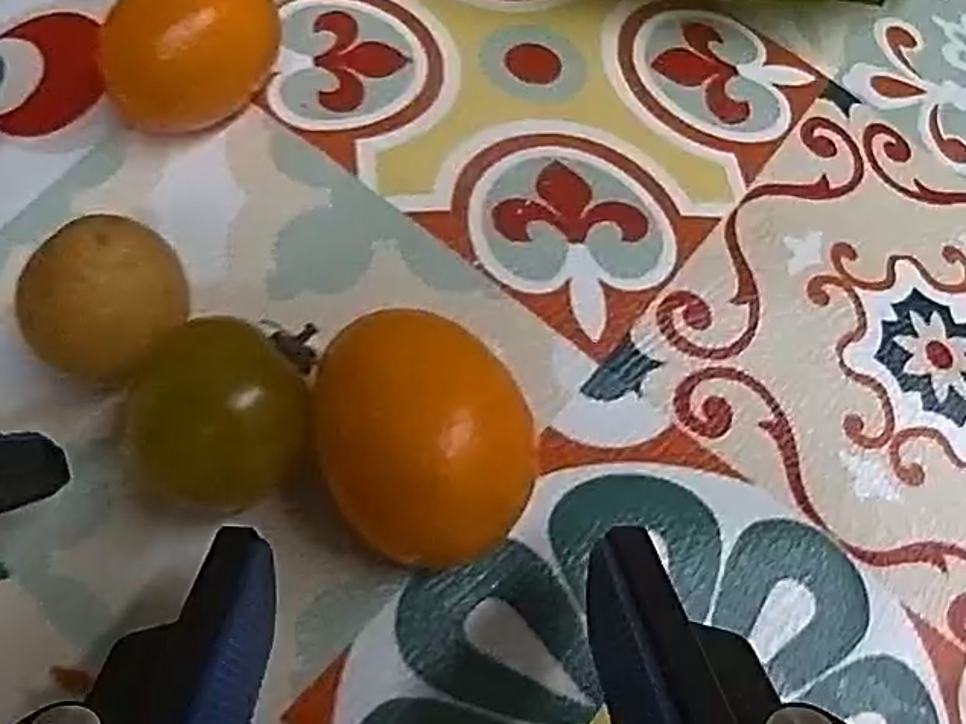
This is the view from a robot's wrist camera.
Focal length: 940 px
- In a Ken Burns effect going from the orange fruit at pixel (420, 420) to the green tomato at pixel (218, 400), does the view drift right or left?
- left
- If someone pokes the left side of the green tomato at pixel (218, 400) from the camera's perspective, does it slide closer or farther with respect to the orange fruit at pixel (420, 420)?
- closer
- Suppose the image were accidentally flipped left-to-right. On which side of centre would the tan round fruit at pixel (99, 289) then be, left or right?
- right
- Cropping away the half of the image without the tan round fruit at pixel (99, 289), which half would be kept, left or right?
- left
